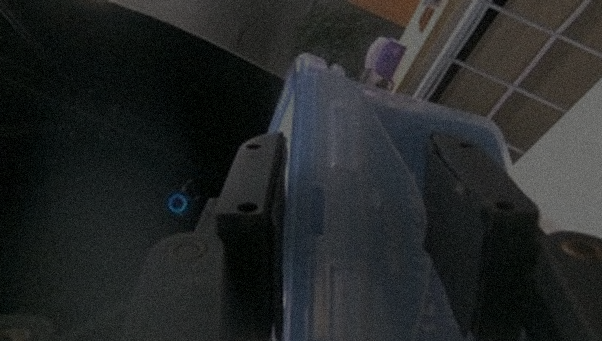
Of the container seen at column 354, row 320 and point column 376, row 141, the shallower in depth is the container seen at column 354, row 320.
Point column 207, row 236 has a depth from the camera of 8.2 centimetres.
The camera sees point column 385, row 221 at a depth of 11.5 centimetres.
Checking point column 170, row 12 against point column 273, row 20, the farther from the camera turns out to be point column 273, row 20.
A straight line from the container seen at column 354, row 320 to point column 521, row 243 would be 3.4 centimetres long.
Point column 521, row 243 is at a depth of 8.1 centimetres.
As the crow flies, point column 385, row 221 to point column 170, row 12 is 395.8 centimetres.
